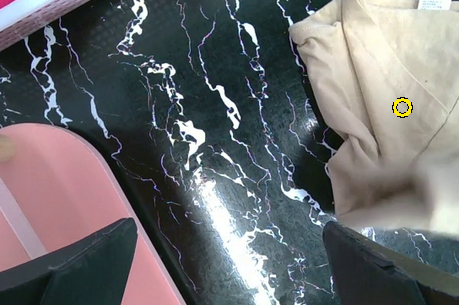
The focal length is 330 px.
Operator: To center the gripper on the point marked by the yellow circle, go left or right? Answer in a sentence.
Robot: The side of the gripper that the point marked by the yellow circle is on is the right.
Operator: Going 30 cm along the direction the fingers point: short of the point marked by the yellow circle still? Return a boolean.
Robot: false
